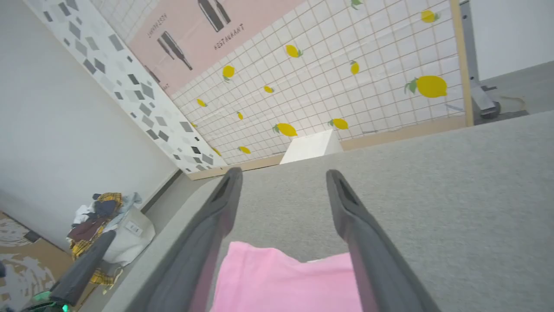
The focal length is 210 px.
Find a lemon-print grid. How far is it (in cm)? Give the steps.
Position in the image: (316, 96)
Endpoints: (176, 103), (454, 43)
Span in pixels = √((454 − 176)² + (103 − 43)²) = 284 px
Real span ≈ 124.8 cm
Distance = focal length × real span ÷ span in pixels = 210 × 124.8 ÷ 284 = 92.3 cm
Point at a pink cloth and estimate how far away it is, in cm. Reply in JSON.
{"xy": [268, 283], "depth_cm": 23.6}
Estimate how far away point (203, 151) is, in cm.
144.9
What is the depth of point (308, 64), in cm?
79.4
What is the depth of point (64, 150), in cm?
144.5
